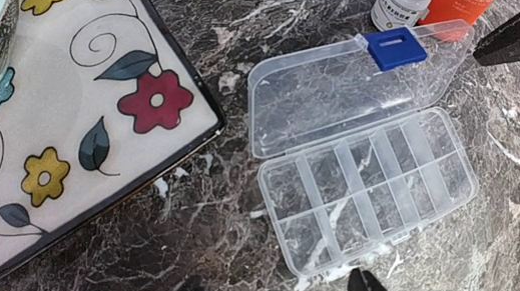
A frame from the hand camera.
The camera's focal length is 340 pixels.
### Which sideways error, left or right from the camera's view, does the gripper have when the blue latch is the reference?
left

### If they were exactly equal in size, which would fill more of the frame: the blue latch or the small white bottle at (403,1)?
the blue latch

### If a ripple spread out evenly in all directions from the camera, which object would it pass second, the small white bottle at (403,1) or the blue latch?
the small white bottle

